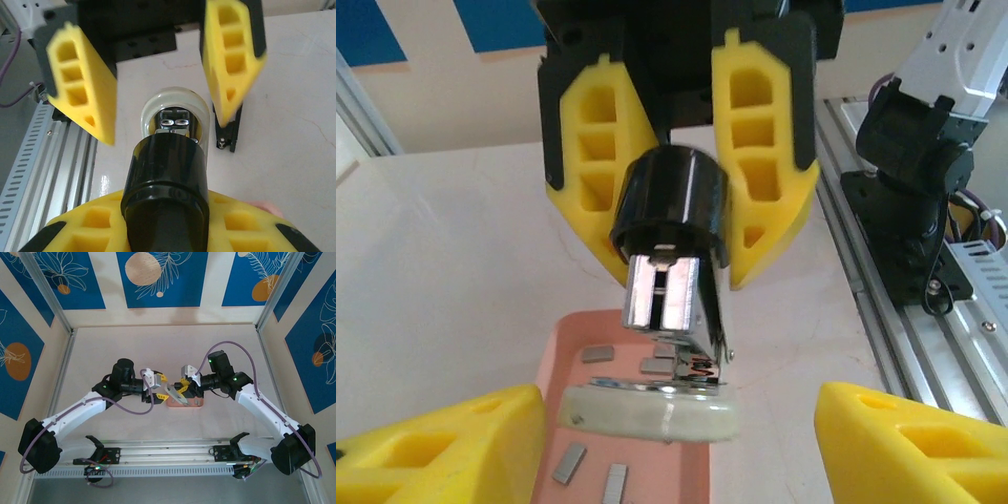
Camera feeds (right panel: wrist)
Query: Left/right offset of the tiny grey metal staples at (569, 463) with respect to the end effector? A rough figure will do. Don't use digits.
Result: Left by seventy-eight millimetres
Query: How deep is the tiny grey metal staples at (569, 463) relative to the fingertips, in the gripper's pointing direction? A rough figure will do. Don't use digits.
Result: One hundred thirty-four millimetres
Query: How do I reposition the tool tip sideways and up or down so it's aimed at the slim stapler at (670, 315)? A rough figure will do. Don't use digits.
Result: Left by two millimetres / up by twenty-two millimetres
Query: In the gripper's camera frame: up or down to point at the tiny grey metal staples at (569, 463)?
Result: Down
